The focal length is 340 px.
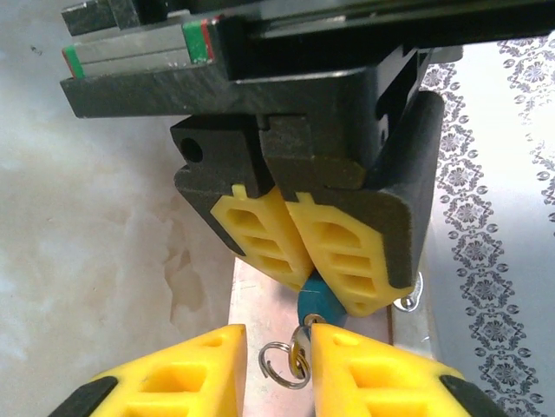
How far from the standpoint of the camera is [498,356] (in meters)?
0.497

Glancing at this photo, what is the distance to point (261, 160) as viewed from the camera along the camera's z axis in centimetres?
7.1

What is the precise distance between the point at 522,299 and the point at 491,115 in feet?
0.909

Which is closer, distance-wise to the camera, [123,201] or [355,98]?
[355,98]

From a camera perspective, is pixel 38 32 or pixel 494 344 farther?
pixel 494 344

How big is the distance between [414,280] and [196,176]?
57 millimetres

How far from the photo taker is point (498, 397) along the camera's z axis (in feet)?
1.617

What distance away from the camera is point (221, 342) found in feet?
0.263

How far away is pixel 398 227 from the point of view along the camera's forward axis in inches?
2.50

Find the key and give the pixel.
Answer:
(301, 347)

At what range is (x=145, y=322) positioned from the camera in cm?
19.4

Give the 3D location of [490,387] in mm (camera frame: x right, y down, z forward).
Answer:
(315, 260, 500)

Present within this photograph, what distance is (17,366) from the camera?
0.485ft

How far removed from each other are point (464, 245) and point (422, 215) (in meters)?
0.534

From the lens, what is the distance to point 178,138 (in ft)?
0.248

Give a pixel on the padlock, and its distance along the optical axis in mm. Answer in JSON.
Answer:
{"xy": [316, 300], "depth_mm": 99}

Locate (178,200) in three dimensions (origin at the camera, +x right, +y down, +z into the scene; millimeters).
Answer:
(-67, -8, 229)

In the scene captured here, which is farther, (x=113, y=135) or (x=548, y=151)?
(x=548, y=151)

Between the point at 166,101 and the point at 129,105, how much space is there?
11mm
